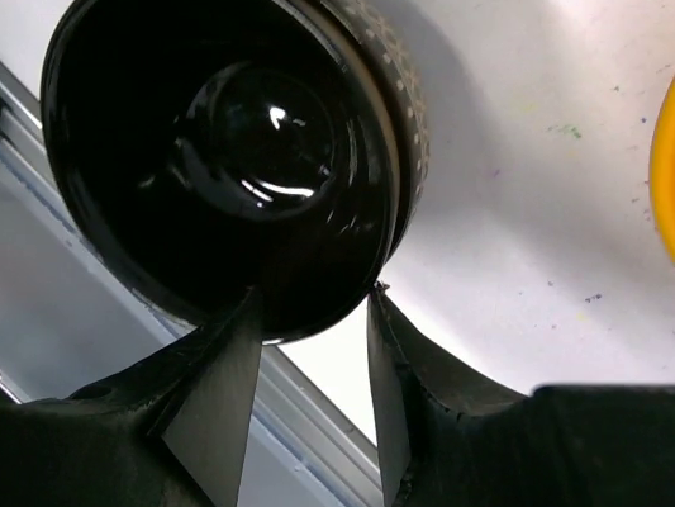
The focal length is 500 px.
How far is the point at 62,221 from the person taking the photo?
360 mm

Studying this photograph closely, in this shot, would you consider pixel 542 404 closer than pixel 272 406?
Yes

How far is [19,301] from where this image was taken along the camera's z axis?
1.596 ft

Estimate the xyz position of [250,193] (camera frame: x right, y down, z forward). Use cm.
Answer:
(-3.4, -2.4, 19.5)

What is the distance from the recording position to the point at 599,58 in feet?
0.490

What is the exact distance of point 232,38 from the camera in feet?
0.503

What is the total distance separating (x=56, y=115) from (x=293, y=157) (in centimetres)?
7.9

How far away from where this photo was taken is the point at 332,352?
0.292m

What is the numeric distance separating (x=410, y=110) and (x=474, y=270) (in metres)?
0.105

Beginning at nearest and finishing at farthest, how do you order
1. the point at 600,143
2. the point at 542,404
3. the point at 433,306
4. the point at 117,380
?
the point at 542,404 → the point at 117,380 → the point at 600,143 → the point at 433,306

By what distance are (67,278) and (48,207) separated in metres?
0.073

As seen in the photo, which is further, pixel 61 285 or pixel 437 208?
pixel 61 285

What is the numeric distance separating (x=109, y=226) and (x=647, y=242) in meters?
0.186

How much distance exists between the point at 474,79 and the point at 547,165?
40 millimetres

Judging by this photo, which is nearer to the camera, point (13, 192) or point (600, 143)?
point (600, 143)

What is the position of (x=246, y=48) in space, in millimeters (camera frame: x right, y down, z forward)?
(-30, -67, 159)

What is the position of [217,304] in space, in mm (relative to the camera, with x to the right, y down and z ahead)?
(-43, 18, 176)

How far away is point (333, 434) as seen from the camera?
1.103ft

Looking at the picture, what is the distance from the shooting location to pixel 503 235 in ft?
0.648

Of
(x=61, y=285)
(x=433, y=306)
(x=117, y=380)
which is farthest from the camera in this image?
(x=61, y=285)

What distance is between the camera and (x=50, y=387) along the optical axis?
1.908ft

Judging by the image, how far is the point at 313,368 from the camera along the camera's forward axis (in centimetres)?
31.0

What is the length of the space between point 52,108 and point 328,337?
0.187 metres
